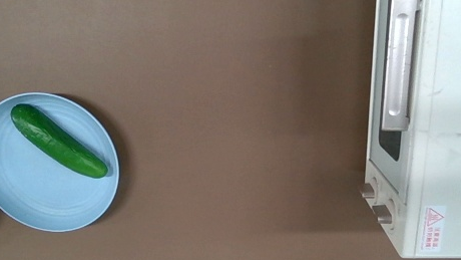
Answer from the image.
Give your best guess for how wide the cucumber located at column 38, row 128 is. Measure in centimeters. 4.1 cm
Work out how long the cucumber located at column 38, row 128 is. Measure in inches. 6.3 in
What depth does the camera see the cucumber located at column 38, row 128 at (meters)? 0.563 m
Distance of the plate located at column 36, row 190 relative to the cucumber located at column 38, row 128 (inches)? 4.8 in
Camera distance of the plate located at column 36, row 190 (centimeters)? 62.4 cm
